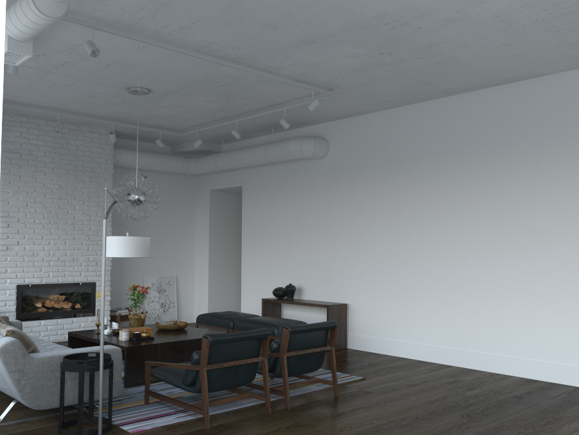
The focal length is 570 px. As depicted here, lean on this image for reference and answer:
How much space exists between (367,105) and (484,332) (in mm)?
3135

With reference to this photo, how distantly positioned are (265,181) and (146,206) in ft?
10.3

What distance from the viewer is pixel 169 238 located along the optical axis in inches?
406

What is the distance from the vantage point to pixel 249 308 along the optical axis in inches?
375

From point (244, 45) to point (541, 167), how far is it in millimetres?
3397

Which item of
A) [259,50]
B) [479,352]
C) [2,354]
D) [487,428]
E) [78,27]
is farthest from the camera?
[479,352]

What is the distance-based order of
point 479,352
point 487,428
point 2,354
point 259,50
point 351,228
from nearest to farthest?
point 2,354
point 487,428
point 259,50
point 479,352
point 351,228

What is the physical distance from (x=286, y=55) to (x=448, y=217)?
2.85 meters

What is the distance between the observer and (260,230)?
30.9ft

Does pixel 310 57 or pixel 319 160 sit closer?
pixel 310 57

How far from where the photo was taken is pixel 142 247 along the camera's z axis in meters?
5.49

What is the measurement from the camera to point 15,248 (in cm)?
791

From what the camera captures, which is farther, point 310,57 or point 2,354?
point 310,57

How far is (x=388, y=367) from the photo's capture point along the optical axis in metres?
6.70

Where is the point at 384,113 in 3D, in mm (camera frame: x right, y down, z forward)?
(1264, -1391, 7719)

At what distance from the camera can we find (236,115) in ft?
26.4

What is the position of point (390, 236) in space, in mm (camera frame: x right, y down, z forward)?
(1322, 242, 7553)

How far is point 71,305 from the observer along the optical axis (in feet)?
27.7

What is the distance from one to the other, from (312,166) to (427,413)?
459 cm

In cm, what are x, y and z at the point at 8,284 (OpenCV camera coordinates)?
(-387, 91, 783)

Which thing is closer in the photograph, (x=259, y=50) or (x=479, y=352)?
(x=259, y=50)

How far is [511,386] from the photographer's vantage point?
19.0ft

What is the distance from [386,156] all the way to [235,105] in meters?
2.10
